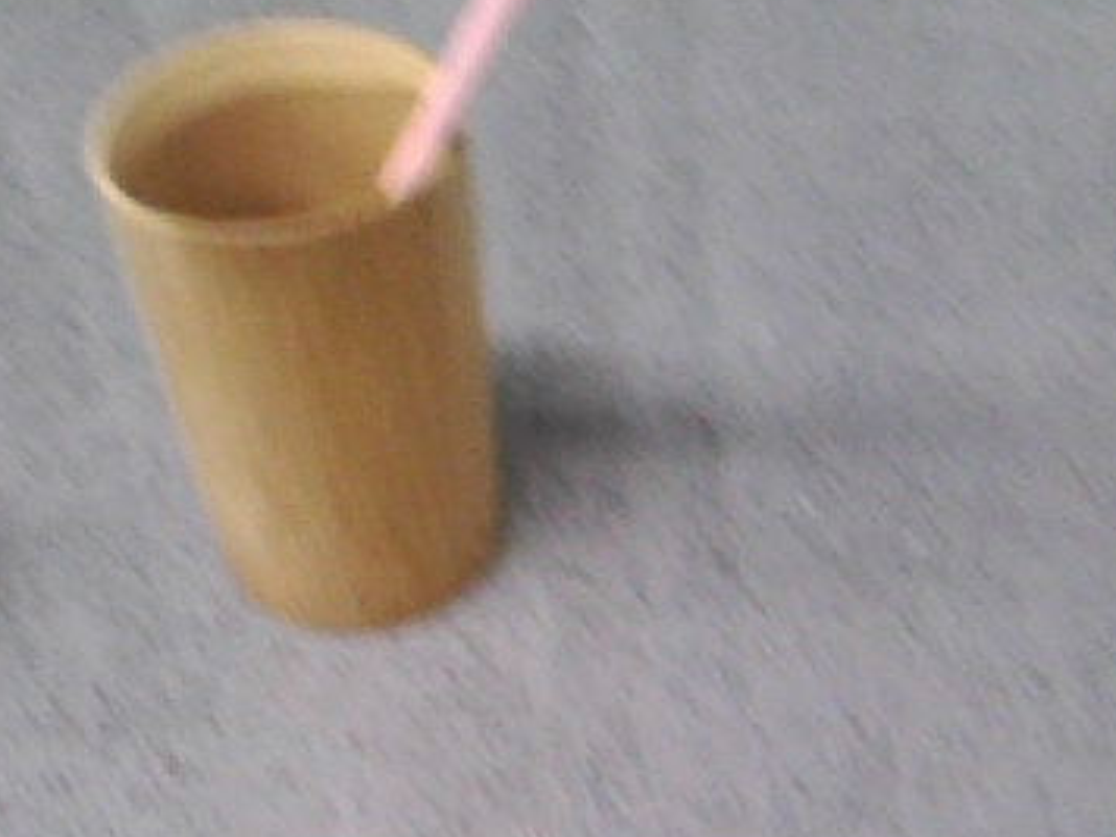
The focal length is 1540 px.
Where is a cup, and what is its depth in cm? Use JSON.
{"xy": [315, 318], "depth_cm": 32.5}
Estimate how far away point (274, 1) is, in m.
0.63
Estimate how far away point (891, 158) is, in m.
0.55
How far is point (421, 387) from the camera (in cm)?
35.1
